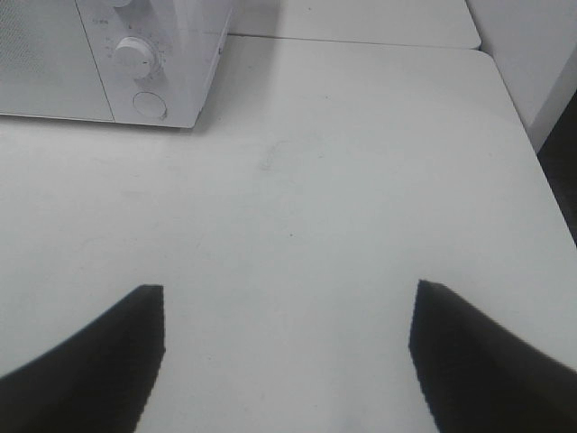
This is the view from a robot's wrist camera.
Operator: What's the offset between my fingertips and the microwave seen at (181, 80), per axis of my own frame in millimeters? Just the number. Positive means left and down and forward.
Robot: [+104, -19, +389]
